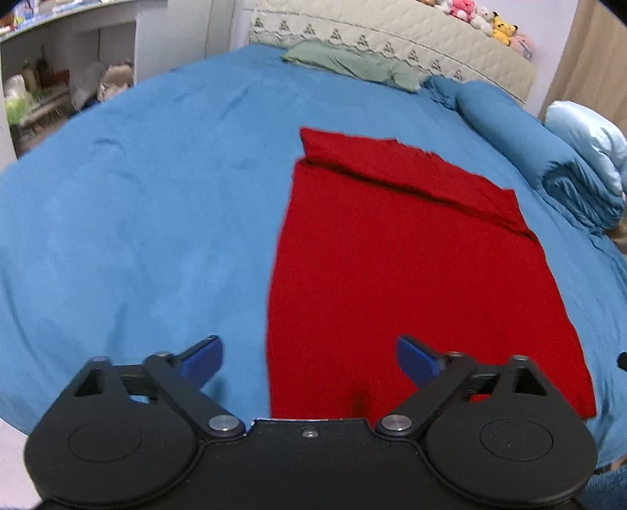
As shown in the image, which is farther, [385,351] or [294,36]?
[294,36]

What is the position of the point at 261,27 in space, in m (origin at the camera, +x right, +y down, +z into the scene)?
(-0.308, -1.508, 1.304)

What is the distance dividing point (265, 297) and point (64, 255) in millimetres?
209

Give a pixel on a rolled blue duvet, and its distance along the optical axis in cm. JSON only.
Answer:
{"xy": [549, 156], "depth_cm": 56.1}

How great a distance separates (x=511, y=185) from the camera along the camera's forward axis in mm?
598

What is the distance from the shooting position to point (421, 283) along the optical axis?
0.927 ft

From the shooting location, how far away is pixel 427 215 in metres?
0.375

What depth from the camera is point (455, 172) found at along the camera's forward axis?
0.526 meters

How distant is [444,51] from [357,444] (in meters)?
1.971

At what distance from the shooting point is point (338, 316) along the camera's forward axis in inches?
9.29

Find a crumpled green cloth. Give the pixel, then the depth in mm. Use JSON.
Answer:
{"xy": [352, 65], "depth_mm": 1092}

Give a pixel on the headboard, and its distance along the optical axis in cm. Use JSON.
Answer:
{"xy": [392, 39], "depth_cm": 126.0}

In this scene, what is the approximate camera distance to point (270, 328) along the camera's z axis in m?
0.215

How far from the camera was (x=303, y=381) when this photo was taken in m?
0.191

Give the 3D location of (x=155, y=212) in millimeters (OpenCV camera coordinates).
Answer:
(-166, -64, 275)

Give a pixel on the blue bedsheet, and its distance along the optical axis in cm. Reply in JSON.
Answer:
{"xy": [137, 216], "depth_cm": 26.4}

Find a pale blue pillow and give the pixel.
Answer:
(588, 133)

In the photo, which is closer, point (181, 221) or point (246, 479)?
point (246, 479)

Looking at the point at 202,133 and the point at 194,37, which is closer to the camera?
the point at 202,133

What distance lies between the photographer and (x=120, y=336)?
0.593 ft

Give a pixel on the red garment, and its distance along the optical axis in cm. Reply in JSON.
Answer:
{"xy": [412, 274], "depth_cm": 28.8}

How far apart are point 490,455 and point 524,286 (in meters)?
0.388

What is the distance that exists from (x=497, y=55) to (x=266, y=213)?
1977 millimetres
